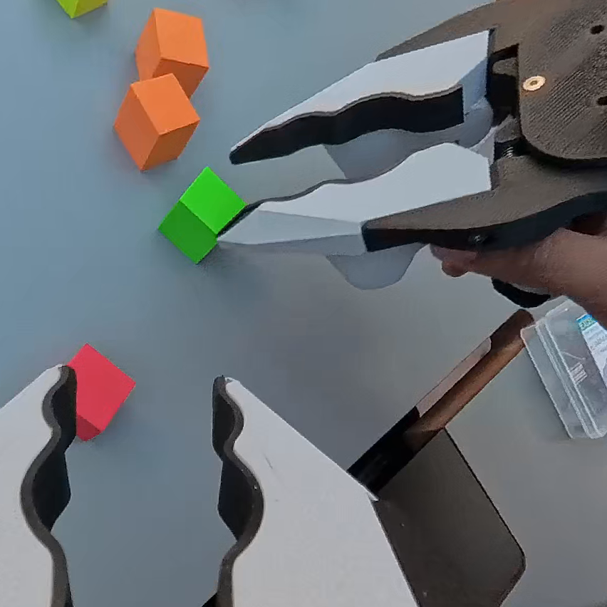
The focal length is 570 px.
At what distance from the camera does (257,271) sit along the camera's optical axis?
0.307 metres

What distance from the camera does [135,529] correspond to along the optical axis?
8.55 inches

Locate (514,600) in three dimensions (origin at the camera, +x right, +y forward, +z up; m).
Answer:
(0.116, 0.334, -0.169)

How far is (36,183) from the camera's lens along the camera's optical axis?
0.822 ft

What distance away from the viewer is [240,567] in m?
0.075

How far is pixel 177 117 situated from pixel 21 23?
0.086 metres

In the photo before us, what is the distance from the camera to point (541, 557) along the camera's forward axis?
1.175 feet

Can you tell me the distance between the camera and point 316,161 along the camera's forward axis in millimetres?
361

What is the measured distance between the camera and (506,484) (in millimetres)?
362

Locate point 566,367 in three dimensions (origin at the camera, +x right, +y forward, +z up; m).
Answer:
(0.151, 0.402, -0.046)

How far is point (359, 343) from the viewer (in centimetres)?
33.2

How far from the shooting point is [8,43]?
26.7cm

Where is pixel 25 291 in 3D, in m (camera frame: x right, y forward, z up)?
(-0.117, 0.228, 0.006)
